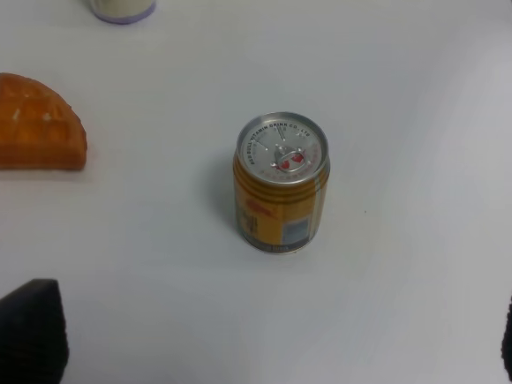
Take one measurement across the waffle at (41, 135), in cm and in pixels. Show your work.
Physical size ≈ 6.6 cm
Edges: (41, 84), (41, 168)
Size in the image = 168 - 84 = 84 px
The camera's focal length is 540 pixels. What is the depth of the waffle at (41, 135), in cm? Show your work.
Depth = focal length × physical size / size in the image = 540 × 6.6 / 84 = 42.4 cm
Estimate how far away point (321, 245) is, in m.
0.403
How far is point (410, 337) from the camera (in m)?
0.364
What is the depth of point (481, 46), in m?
0.550
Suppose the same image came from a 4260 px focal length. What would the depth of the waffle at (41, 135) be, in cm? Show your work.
Depth = focal length × physical size / size in the image = 4260 × 6.6 / 84 = 334.7 cm
